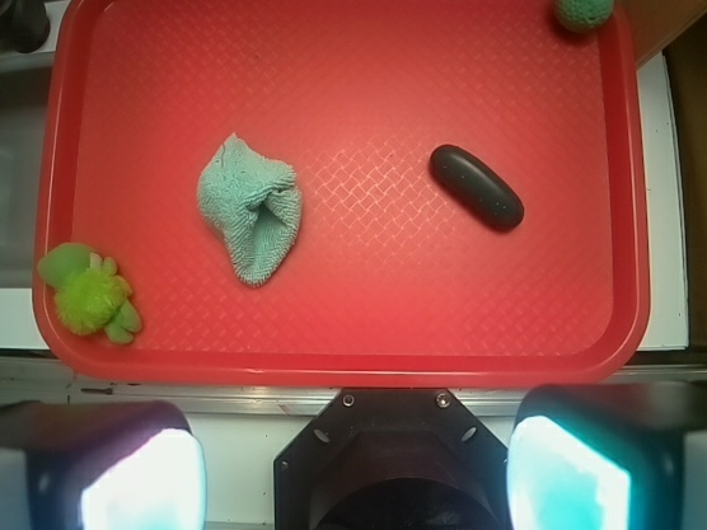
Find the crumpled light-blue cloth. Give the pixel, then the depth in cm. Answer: (x=252, y=207), 27 centimeters
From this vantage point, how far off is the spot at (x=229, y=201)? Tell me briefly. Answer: Maybe 26 centimeters.
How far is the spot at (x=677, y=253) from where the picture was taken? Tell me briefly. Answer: Close to 30 centimeters.
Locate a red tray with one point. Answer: (x=340, y=328)
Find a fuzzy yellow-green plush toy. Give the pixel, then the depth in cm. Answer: (x=88, y=292), 27 centimeters
